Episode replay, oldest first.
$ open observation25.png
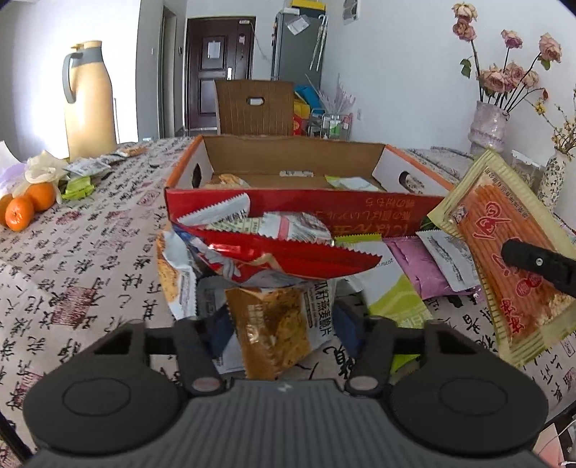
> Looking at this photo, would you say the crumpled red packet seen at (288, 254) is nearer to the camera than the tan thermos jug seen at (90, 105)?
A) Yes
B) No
A
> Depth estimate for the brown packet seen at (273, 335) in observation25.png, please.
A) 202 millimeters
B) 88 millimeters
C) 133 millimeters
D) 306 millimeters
C
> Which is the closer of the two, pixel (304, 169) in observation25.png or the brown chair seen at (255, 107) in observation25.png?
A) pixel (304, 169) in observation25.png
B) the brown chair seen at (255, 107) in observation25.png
A
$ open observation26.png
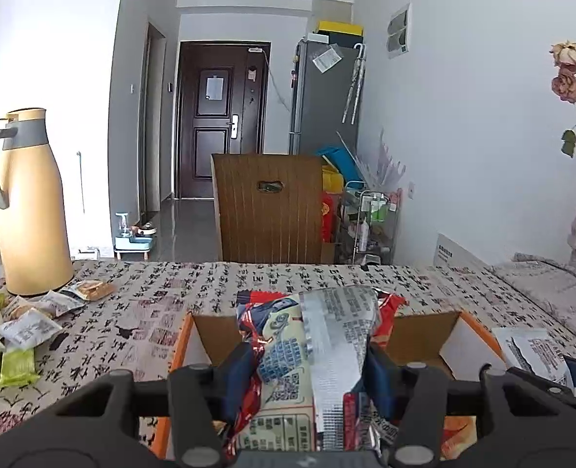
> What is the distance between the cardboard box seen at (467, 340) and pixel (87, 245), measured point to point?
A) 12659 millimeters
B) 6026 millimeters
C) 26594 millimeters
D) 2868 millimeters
D
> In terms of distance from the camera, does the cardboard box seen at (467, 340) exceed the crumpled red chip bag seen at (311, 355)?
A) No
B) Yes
B
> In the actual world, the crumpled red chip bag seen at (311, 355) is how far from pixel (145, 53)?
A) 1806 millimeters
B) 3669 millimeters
B
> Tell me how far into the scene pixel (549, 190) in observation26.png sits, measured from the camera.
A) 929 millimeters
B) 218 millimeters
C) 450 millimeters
A
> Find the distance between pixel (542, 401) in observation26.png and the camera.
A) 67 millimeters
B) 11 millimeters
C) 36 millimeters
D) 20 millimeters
A
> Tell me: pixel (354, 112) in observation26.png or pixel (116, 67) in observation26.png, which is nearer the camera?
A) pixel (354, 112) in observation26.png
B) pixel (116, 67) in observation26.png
B
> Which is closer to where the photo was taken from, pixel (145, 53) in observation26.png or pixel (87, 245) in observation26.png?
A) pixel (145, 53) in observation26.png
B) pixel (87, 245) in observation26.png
B
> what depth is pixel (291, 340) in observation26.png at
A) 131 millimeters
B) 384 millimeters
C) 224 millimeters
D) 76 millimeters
A
